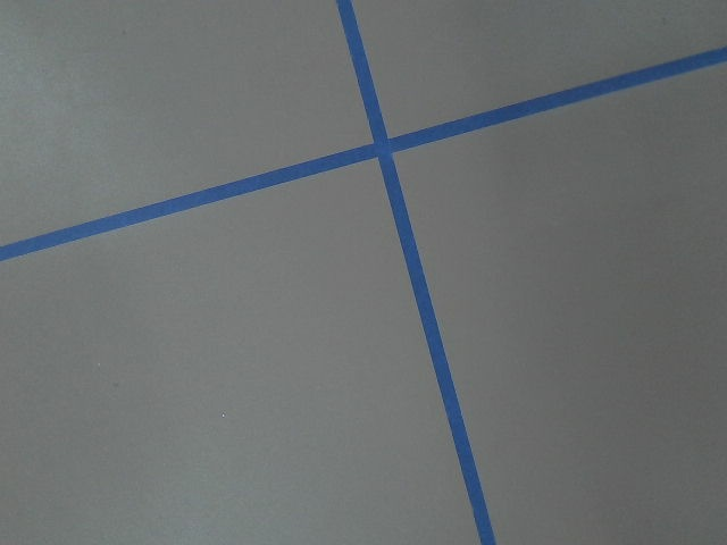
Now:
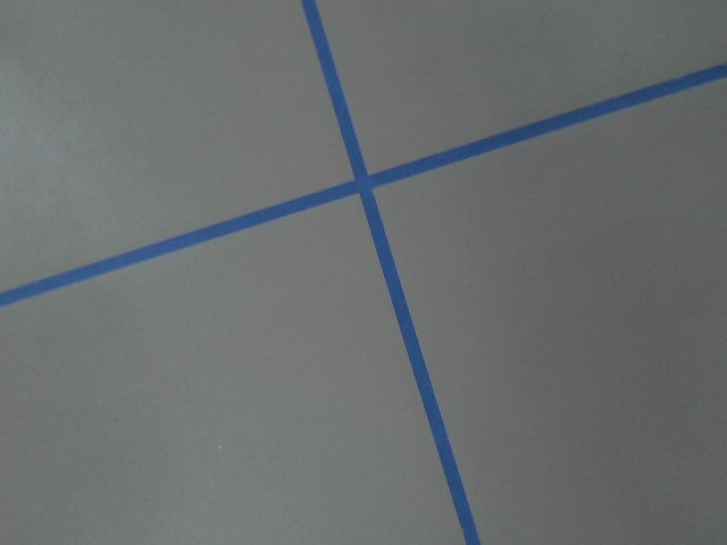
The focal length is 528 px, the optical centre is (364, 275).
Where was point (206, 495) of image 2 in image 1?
[207, 467]
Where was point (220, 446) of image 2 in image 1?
[223, 418]
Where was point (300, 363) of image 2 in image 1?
[309, 335]
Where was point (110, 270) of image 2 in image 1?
[112, 230]
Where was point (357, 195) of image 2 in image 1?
[375, 160]
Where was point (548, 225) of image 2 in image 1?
[575, 199]
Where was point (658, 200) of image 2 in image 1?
[692, 177]
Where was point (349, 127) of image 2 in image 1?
[370, 87]
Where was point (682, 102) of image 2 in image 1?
[722, 75]
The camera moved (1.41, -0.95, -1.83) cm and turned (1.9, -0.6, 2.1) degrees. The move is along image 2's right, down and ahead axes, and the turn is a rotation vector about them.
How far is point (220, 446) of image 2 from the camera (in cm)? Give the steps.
Match in image 1: (223, 418)
Lens distortion: small
With the camera's turn undone = (223, 418) rotated by (-1.9, 0.6, -2.1) degrees = (233, 442)
Disparity in x = 233 − 220 = 13 px
Pixels from centre = 233 − 364 = -131 px
Depth = (focal length × move right − pixels from centre × move ahead) ÷ disparity = (528 × 1.41 − (-131) × (-1.83)) ÷ 13 = (744.48 − 239.73) ÷ 13 = 504.75 ÷ 13 = 38.8 cm
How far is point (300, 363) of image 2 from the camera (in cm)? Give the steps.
Match in image 1: (309, 335)
Lens distortion: small
With the camera's turn undone = (309, 335) rotated by (-1.9, 0.6, -2.1) degrees = (317, 355)
Disparity in x = 317 − 300 = 17 px
Pixels from centre = 317 − 364 = -47 px
Depth = (focal length × move right − pixels from centre × move ahead) ÷ disparity = (528 × 1.41 − (-47) × (-1.83)) ÷ 17 = (744.48 − 86.01) ÷ 17 = 658.47 ÷ 17 = 38.7 cm
